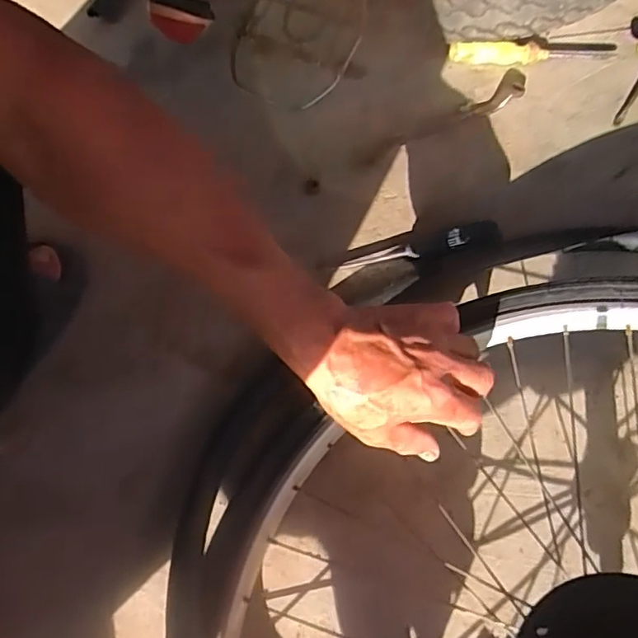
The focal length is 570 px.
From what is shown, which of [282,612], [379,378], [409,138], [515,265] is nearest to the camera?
[379,378]

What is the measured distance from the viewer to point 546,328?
480 millimetres

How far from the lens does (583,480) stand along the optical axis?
0.480 metres

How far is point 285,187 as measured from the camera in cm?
67.7

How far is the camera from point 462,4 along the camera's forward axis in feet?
2.064

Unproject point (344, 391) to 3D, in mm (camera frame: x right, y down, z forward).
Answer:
(17, 47, 370)

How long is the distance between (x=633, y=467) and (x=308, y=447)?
275 millimetres

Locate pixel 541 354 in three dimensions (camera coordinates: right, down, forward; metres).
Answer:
(0.209, 0.033, 0.537)

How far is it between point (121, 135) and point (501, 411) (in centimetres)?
38.5

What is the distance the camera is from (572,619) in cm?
33.6

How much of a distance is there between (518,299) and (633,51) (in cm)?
44.9

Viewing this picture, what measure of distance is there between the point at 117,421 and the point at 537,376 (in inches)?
15.63

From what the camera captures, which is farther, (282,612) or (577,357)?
(577,357)

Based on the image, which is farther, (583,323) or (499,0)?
(499,0)

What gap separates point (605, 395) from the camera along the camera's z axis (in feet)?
1.704

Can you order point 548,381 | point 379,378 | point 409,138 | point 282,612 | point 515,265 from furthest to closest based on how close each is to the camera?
point 409,138 → point 515,265 → point 548,381 → point 282,612 → point 379,378

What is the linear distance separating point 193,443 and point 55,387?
0.503 feet

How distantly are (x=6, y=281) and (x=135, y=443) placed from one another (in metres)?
0.185

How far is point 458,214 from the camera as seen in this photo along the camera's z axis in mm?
620

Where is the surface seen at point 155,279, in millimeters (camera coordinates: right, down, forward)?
(-163, -39, 568)

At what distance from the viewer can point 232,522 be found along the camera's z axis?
0.470 meters

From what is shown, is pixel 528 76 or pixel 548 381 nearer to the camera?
pixel 548 381

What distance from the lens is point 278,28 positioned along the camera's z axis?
719mm
